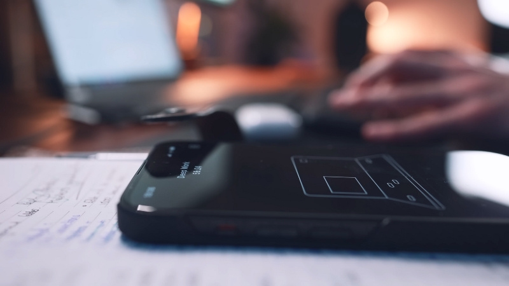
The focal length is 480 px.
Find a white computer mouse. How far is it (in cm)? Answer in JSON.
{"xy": [268, 122], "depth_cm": 46.1}
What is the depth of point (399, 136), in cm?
47.0
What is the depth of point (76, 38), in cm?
55.4
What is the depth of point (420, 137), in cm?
47.5
